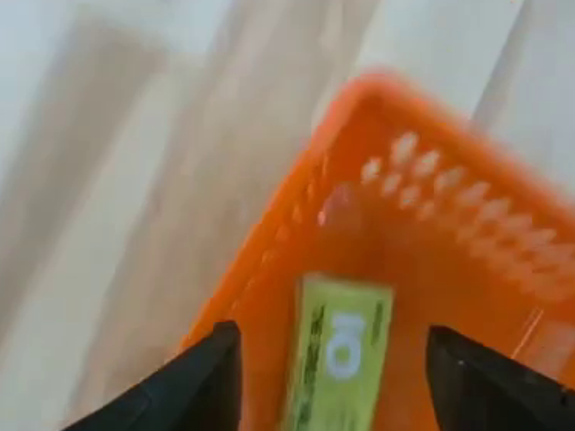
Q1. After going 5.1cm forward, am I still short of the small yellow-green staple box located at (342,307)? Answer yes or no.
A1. no

